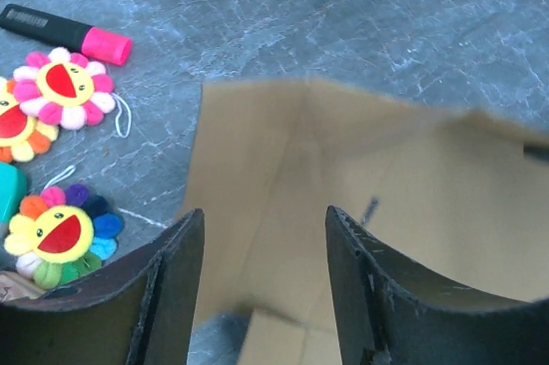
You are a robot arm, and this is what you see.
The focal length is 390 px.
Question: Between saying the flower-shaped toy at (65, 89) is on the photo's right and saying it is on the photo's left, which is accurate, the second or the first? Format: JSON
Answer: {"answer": "the second"}

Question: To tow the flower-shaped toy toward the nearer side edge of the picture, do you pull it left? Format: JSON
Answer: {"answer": "yes"}

